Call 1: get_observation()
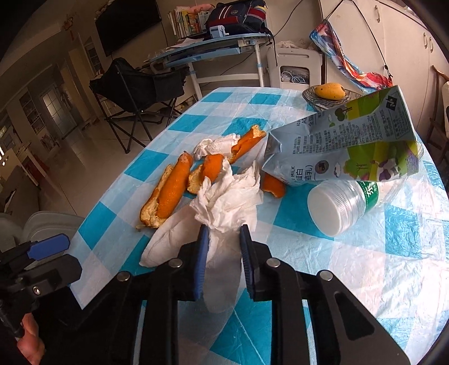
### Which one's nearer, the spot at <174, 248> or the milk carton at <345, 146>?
the milk carton at <345, 146>

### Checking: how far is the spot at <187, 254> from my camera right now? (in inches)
3.3 inches

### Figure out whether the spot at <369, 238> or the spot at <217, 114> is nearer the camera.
the spot at <369, 238>

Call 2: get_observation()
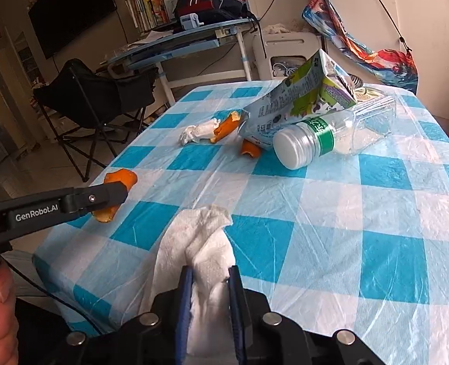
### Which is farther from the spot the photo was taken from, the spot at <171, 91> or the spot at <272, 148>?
the spot at <171, 91>

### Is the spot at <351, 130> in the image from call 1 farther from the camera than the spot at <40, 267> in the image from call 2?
no

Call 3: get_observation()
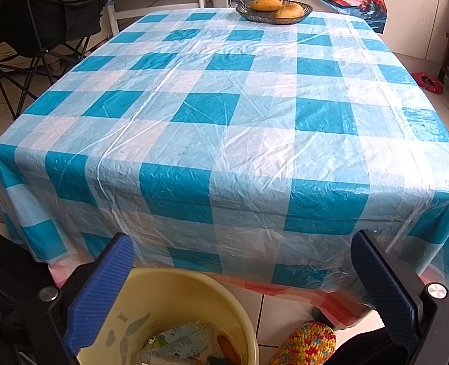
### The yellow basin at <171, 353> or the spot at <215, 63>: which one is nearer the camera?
the spot at <215, 63>

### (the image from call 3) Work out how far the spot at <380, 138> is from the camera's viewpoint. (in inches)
7.7 inches

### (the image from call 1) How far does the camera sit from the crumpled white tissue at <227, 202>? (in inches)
4.6 inches

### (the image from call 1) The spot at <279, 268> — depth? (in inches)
2.8 inches

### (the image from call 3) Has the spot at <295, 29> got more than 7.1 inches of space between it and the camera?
yes

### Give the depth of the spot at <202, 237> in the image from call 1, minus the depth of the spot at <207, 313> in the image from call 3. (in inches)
-11.5 inches

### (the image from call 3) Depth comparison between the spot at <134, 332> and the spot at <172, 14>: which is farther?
the spot at <172, 14>

